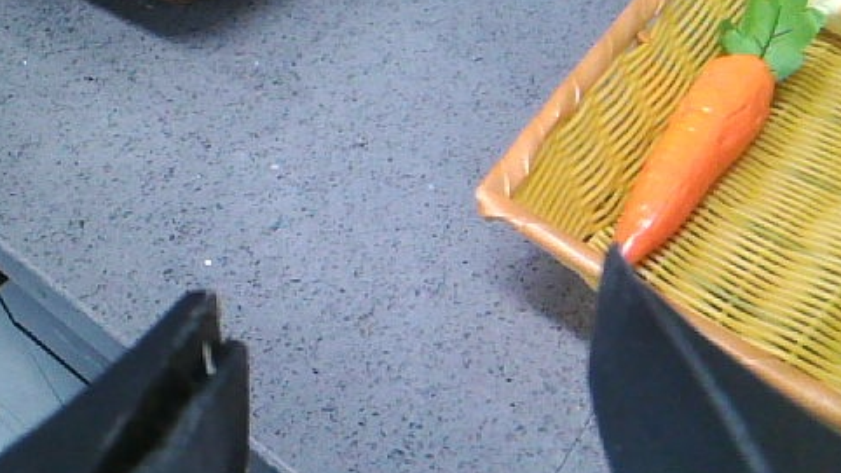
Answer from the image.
Query: Answer left or right: which side of the hand is the toy carrot on in the photo? Answer in JSON.
Result: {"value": "right"}
Query: Which side of the image should the yellow basket located at (813,260) move toward to become horizontally centred? Answer in JSON.
Result: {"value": "left"}
Query: Judging by the image, which way, down or up, should the yellow basket located at (813,260) go to reach the toy carrot? Answer in JSON.
Result: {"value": "up"}
